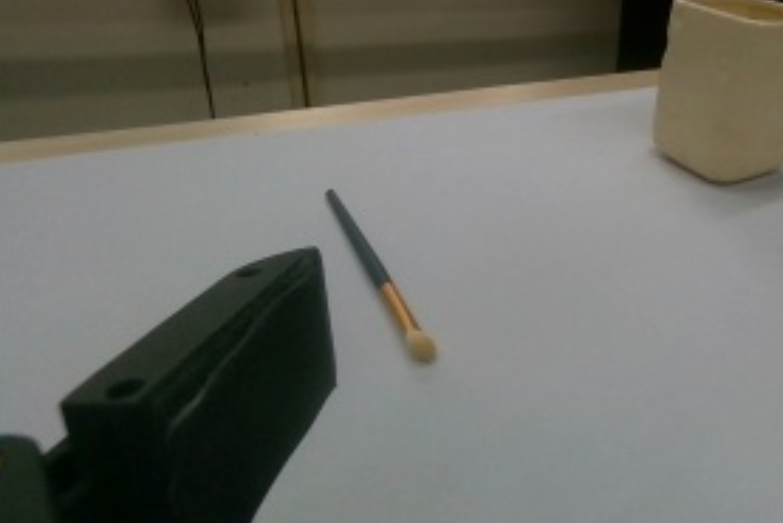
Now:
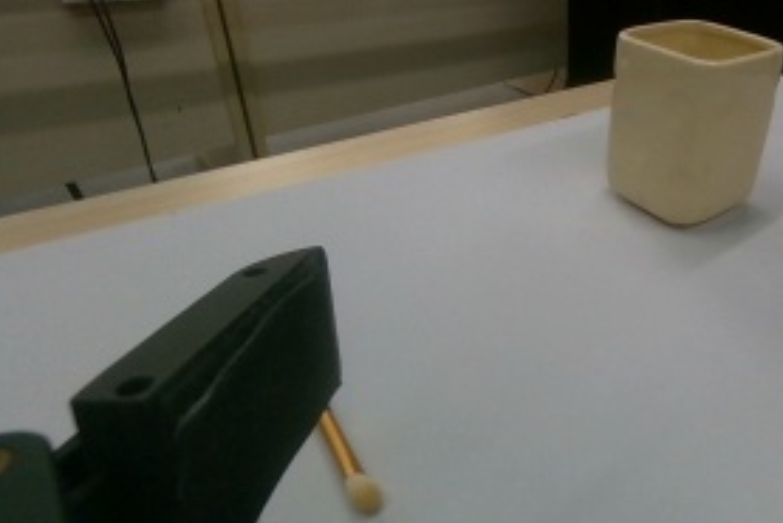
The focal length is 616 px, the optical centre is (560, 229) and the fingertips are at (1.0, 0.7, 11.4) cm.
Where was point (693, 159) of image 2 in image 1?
[736, 116]
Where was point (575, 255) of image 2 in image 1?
[618, 198]
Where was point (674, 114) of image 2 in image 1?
[722, 70]
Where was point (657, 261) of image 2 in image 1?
[696, 212]
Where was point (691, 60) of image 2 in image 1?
[741, 20]
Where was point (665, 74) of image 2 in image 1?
[716, 34]
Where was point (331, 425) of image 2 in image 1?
[391, 291]
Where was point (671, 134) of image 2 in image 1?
[717, 90]
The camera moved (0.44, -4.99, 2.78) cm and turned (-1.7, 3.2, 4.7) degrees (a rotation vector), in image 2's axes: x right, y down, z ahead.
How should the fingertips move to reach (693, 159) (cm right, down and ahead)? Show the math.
In image 1: (736, 116)
Lens distortion: small
With the camera's turn undone = (736, 116) rotated by (1.7, -3.2, -4.7) degrees = (690, 86)
Shift in y = 86 − 159 = -73 px
Pixels from centre = 86 − 229 = -143 px
Depth = (focal length × move down − pixels from centre × move ahead) ÷ shift = (616 × (-4.99) − (-143) × 2.78) ÷ (-73) = (-3073.84 − (-397.54)) ÷ (-73) = -2676.3 ÷ (-73) = 36.7 cm
Right of the camera = (x − centre x) × depth ÷ focal length = (693 − 560) × 36.7 ÷ 616 = 7.9 cm
Down from the camera = (y − centre y) × depth ÷ focal length = (159 − 229) × 36.7 ÷ 616 = -4.2 cm
From the fingertips = (right, down, depth) − fingertips = (7.9, -4.2, 36.7) − (1.0, 0.7, 11.4) = (6.9, -4.9, 25.3) cm
Is that point where the fingertips would close? no
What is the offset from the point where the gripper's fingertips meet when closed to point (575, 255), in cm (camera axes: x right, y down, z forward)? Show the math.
In image 1: (618, 198)
Lens distortion: small
With the camera's turn undone = (618, 198) rotated by (1.7, -3.2, -4.7) degrees = (580, 177)
Shift in y = 177 − 255 = -78 px
Pixels from centre = 177 − 229 = -52 px
Depth = (focal length × move down − pixels from centre × move ahead) ÷ shift = (616 × (-4.99) − (-52) × 2.78) ÷ (-78) = (-3073.84 − (-144.56)) ÷ (-78) = -2929.28 ÷ (-78) = 37.6 cm
Right of the camera = (x − centre x) × depth ÷ focal length = (575 − 560) × 37.6 ÷ 616 = 0.9 cm
Down from the camera = (y − centre y) × depth ÷ focal length = (255 − 229) × 37.6 ÷ 616 = 1.6 cm
From the fingertips = (right, down, depth) − fingertips = (0.9, 1.6, 37.6) − (1.0, 0.7, 11.4) = (-0.1, 0.9, 26.2) cm
Is that point where the fingertips would close? no
